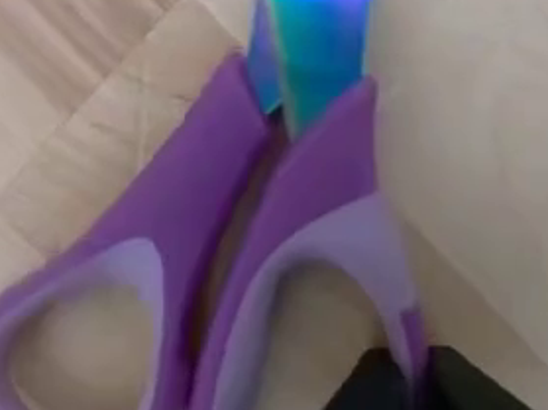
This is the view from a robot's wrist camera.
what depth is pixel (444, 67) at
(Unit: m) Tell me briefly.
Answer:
Pixel (444, 67) lies at roughly 0.100 metres from the camera.
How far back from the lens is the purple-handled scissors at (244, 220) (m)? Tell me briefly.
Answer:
Measured from the camera, the purple-handled scissors at (244, 220) is 0.104 metres away.
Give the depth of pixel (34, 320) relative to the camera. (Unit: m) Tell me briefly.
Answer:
The camera is separated from pixel (34, 320) by 0.110 metres.
